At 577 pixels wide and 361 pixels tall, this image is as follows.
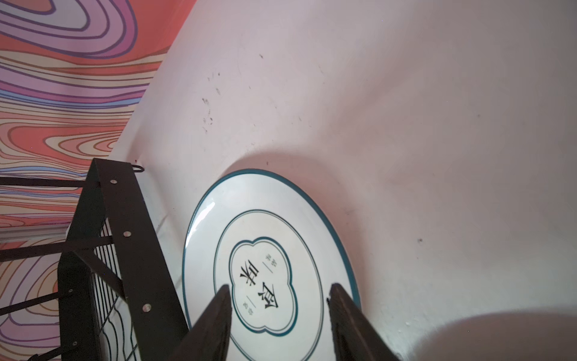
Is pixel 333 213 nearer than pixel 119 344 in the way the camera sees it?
Yes

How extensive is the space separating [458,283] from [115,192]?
38.2cm

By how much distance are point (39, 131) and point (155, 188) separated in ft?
1.100

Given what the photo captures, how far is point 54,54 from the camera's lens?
0.333m

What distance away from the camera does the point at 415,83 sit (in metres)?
0.136

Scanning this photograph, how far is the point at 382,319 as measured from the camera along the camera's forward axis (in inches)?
5.40

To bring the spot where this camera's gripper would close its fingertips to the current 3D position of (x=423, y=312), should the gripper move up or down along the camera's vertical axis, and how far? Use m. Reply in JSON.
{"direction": "down", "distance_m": 0.026}

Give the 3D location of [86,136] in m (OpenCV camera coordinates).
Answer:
(-0.448, -0.097, 0.477)

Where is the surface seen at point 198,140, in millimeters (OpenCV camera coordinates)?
(-107, -50, 277)

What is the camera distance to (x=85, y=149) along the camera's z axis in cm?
50.5

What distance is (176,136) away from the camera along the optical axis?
310 mm

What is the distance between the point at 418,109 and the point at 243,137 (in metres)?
0.162

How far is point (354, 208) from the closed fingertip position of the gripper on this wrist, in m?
0.089

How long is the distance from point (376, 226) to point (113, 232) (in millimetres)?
292

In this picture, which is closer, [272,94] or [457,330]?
[457,330]

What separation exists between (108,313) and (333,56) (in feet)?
1.695

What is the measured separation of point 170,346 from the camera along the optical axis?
0.201 metres

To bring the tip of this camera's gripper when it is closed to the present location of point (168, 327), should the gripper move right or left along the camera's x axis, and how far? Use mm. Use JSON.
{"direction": "left", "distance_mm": 111}

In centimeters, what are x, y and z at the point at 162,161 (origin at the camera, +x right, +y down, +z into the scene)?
(-18.4, -2.9, 32.8)

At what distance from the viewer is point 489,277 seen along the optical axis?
10.9cm

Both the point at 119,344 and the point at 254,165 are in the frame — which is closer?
the point at 254,165

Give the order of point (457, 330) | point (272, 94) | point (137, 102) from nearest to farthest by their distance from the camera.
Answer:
point (457, 330), point (272, 94), point (137, 102)

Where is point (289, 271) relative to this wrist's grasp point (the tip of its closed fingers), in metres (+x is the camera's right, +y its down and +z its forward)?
(0.013, 0.026, 0.086)

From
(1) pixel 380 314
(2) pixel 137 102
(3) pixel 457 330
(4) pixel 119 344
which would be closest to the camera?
(3) pixel 457 330

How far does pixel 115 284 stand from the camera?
21.6 centimetres

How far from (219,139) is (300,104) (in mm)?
116

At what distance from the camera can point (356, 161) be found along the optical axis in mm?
155
